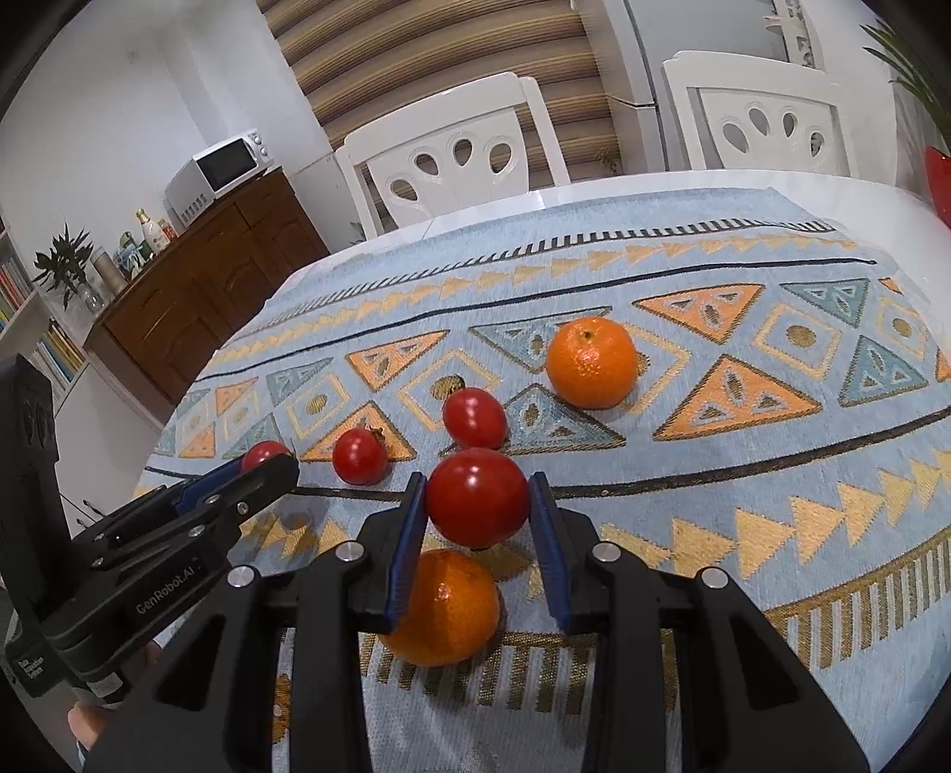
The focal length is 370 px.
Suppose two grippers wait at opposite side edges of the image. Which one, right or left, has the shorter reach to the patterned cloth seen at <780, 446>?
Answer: Right.
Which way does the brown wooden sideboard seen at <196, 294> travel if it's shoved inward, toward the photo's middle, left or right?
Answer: Right.
